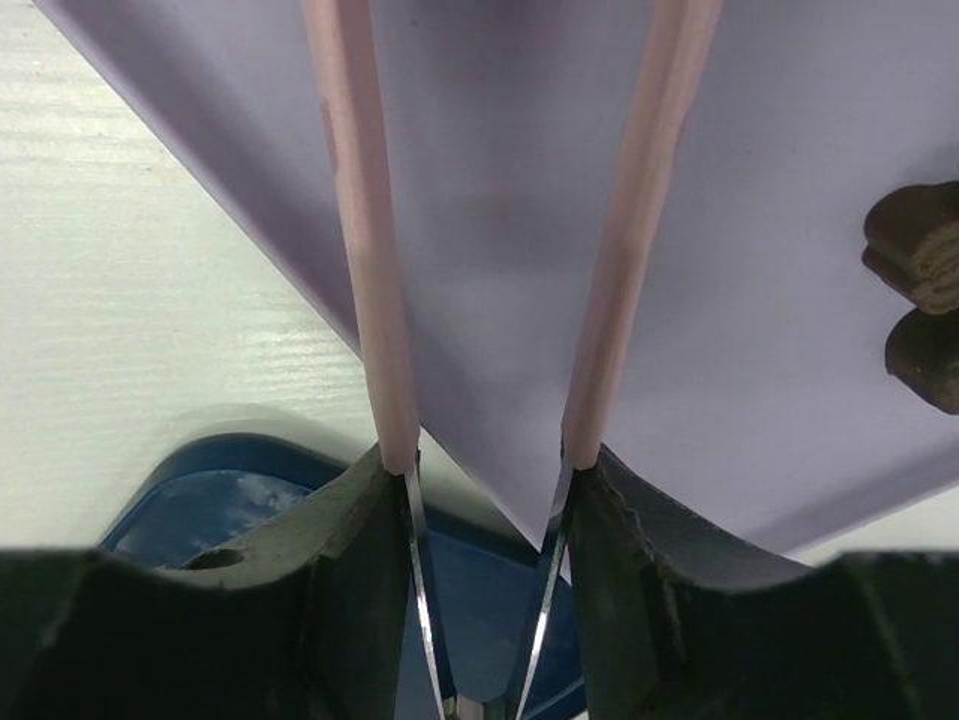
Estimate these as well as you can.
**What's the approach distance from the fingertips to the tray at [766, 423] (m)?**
0.017

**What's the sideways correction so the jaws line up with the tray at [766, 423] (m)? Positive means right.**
0.076

